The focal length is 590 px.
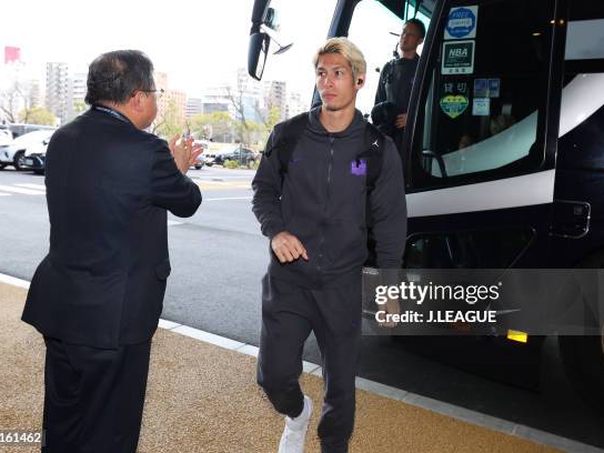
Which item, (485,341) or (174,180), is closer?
(174,180)

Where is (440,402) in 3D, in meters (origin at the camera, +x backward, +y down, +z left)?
(-3.51, 1.05, -0.83)

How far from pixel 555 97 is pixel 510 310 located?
122cm

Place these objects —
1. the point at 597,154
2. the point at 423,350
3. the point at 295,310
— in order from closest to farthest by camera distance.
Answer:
the point at 295,310
the point at 597,154
the point at 423,350

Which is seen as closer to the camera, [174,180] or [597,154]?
[174,180]

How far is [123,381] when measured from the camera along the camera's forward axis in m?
2.12

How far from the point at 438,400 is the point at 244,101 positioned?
5025 cm

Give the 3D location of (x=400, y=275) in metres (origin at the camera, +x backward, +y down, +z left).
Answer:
(-3.80, 0.32, -0.64)

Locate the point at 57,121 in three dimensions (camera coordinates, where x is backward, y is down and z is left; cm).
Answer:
(-7794, -1397, 3259)

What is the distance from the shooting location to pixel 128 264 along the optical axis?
202 cm

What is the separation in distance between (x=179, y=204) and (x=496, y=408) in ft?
8.08

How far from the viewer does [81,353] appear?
203 cm

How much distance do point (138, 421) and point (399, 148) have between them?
2.47 m

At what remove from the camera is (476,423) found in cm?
325

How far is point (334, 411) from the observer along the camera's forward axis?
2.48m

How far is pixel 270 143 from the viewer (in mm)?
2564

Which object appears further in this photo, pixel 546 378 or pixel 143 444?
pixel 546 378

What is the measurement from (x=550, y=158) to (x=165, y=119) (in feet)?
199

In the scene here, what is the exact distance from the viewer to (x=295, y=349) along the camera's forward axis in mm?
2488

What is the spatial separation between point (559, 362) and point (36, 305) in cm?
382

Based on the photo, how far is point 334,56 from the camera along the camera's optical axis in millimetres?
2381

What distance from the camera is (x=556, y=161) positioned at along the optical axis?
3.20 meters

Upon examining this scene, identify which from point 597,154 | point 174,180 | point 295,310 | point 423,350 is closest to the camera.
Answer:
point 174,180
